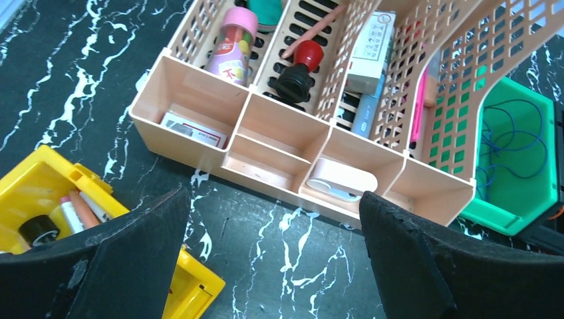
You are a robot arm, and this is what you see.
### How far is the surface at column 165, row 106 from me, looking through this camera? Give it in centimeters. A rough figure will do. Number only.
30

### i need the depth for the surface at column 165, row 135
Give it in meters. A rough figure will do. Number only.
0.24

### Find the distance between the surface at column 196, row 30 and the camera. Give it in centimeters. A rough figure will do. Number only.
31

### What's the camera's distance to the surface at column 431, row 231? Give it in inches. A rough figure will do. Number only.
4

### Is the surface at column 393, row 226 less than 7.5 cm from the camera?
no

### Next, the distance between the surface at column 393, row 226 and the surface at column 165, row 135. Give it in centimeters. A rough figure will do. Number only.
20

